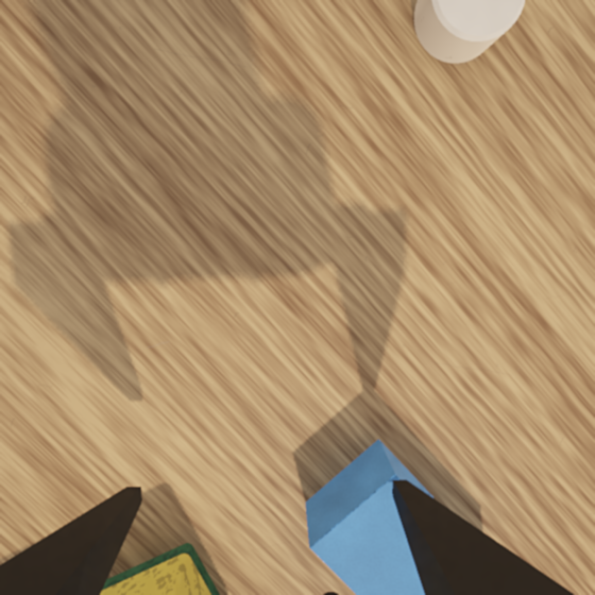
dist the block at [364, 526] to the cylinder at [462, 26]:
182 millimeters
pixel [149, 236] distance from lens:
190 millimeters
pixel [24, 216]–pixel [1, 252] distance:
18 millimeters
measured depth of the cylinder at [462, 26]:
161 millimeters
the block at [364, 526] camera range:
177 millimeters
